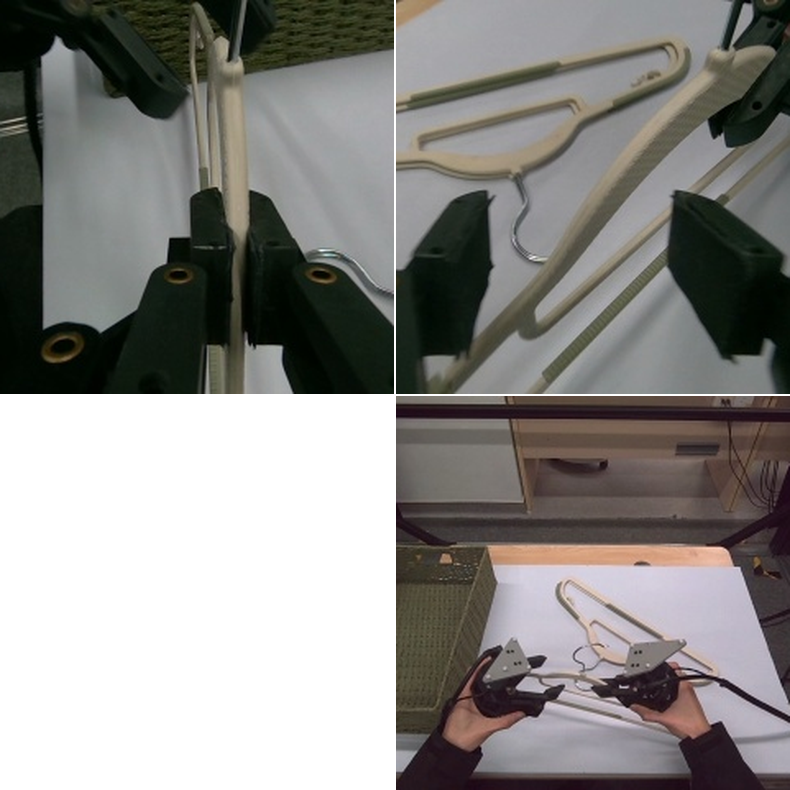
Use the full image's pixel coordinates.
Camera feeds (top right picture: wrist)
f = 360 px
Q: Give the 3D distance separating the surface at (428, 74) and the surface at (444, 327).
A: 0.349 meters
Q: how much behind the surface at (695, 247) is the surface at (633, 201)
A: 0.181 meters
Q: The surface at (570, 69) from the surface at (695, 247), distance?
A: 0.314 meters
